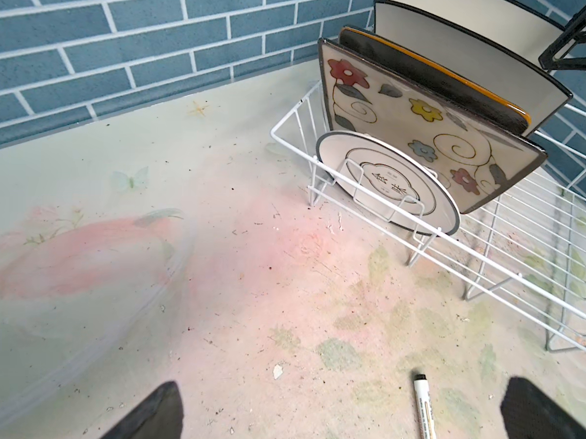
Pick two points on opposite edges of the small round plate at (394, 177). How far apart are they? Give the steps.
True size ≈ 17.1 cm
Opposite edges: (319, 138), (458, 227)
Size in pixels = √((458 − 319)² + (227 − 138)²) = 165 px
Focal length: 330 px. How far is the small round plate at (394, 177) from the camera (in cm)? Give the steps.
Distance = focal length × true size ÷ size in pixels = 330 × 17.1 ÷ 165 = 34.2 cm
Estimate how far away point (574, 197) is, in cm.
56.0
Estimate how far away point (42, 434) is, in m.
0.279
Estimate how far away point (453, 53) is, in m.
0.332
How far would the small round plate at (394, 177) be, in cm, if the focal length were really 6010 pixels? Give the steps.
Distance = focal length × true size ÷ size in pixels = 6010 × 17.1 ÷ 165 = 622.9 cm
